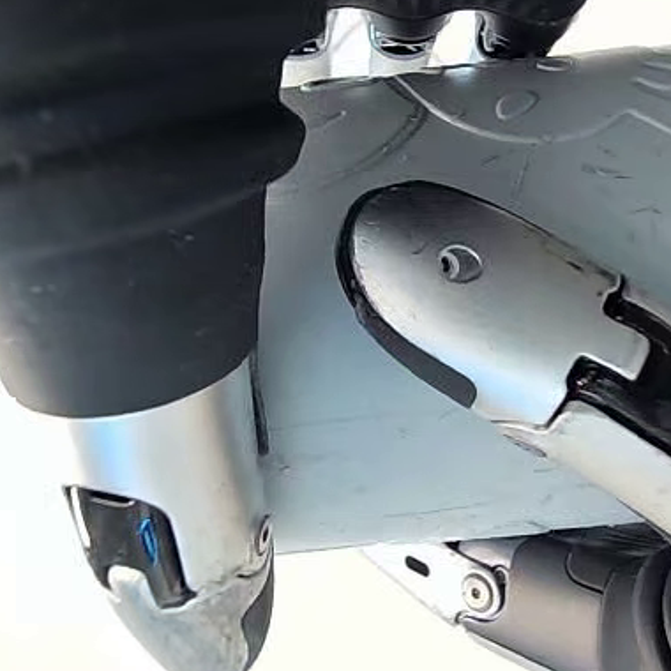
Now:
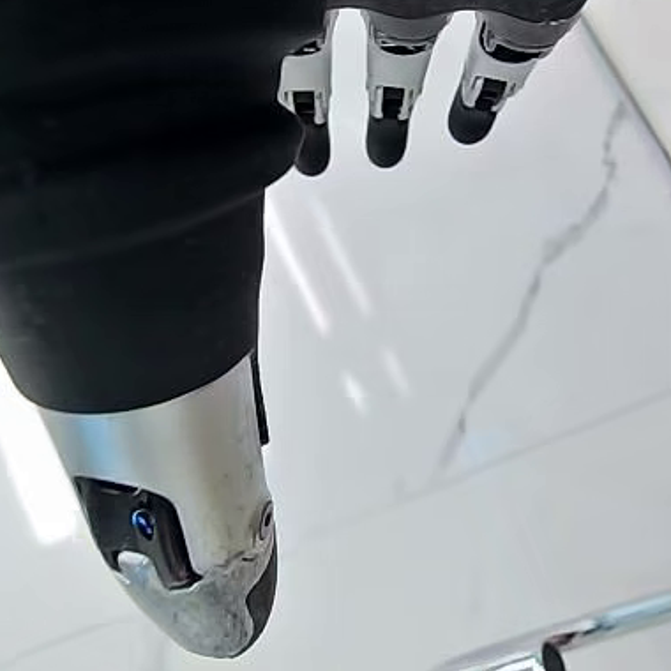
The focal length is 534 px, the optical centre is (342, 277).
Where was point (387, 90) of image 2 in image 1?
on the gripper
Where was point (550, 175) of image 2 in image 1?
hidden
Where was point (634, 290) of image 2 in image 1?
hidden
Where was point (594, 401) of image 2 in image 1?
hidden
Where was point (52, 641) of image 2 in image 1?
out of view
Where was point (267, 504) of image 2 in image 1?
on the gripper
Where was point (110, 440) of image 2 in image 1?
on the gripper
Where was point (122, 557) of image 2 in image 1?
on the gripper
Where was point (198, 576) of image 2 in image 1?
on the gripper
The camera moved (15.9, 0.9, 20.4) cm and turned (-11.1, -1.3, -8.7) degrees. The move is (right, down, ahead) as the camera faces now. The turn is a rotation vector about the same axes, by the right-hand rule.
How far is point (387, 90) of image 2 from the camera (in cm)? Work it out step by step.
In image 1: it moves with the camera, so can't triangulate
Depth ≈ 16.0 cm
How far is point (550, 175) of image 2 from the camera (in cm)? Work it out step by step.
In image 1: hidden, so can't triangulate
Depth ≈ 51.8 cm
